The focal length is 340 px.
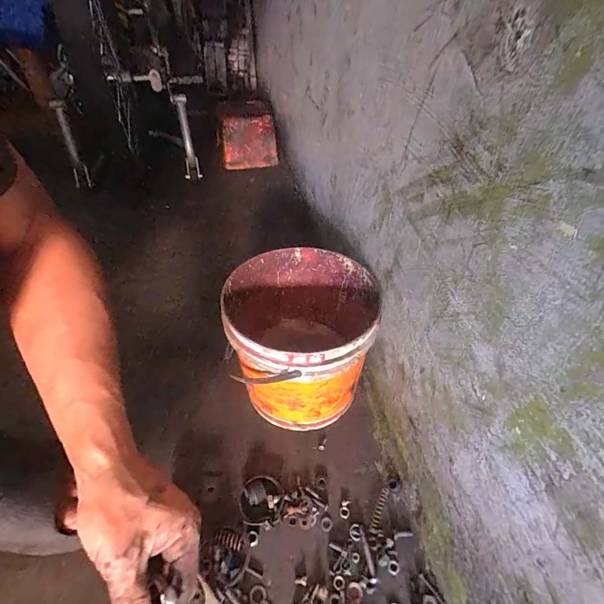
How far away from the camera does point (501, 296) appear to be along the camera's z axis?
23.0 cm

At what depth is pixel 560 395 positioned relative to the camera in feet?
0.632

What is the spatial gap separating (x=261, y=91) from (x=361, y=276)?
178.2 cm

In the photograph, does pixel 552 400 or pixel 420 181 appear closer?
pixel 552 400

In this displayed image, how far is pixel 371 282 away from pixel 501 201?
0.781ft

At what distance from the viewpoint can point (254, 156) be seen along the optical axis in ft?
3.753

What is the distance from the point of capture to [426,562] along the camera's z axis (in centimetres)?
37.5

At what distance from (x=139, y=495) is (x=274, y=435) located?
9.94 inches

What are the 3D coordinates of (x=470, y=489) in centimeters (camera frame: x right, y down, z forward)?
(14.3, 16.0, 29.2)

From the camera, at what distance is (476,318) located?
25.9cm

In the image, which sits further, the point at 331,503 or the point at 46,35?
the point at 46,35

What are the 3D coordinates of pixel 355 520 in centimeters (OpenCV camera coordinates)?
(6.3, 25.7, 40.5)

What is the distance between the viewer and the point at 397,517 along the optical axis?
407 millimetres

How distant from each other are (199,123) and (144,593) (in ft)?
4.062

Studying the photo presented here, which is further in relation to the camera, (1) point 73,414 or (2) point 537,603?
(1) point 73,414

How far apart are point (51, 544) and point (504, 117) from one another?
0.569 metres

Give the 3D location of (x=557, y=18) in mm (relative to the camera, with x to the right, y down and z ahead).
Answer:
(130, -144, 175)

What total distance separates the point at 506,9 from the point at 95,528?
43.1cm

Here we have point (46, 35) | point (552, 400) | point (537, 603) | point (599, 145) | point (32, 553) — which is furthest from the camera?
point (46, 35)

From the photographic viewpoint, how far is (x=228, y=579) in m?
0.356

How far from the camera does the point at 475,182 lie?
242 millimetres

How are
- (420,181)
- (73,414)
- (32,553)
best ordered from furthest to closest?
(32,553), (420,181), (73,414)

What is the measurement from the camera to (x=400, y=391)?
1.372ft
